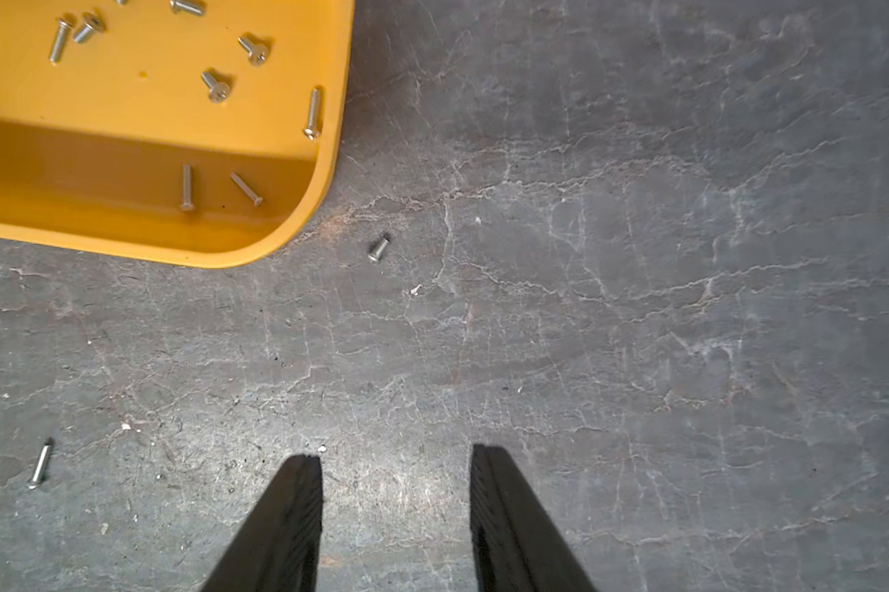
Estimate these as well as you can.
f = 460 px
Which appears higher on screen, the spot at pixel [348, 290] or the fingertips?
The spot at pixel [348, 290].
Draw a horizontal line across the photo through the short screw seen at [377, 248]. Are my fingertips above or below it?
Below.
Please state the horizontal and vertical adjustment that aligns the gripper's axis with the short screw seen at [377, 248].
Left: 12 mm; down: 33 mm.
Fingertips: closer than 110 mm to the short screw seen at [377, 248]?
No.
